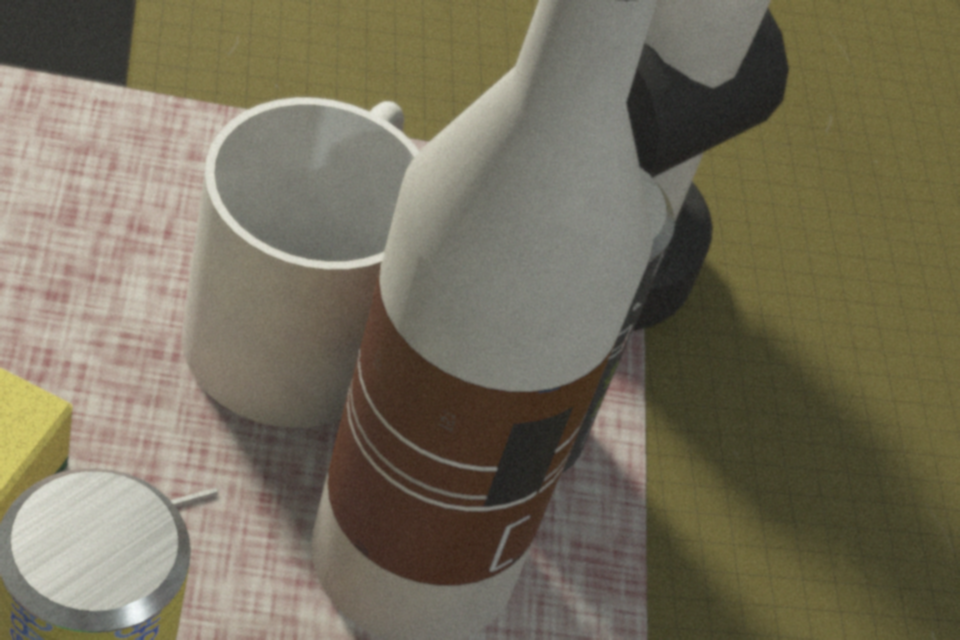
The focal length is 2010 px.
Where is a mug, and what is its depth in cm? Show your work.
Location: (274, 302)
Edge pixels: (237, 413), (328, 100)
Size in the image = √((328 - 237)² + (413 - 100)²) = 326 px
Actual size ≈ 12.2 cm
Depth = focal length · actual size / size in the image = 2010 · 12.2 / 326 = 75.2 cm
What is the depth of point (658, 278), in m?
0.80
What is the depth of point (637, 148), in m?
0.73
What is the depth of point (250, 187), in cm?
75.6
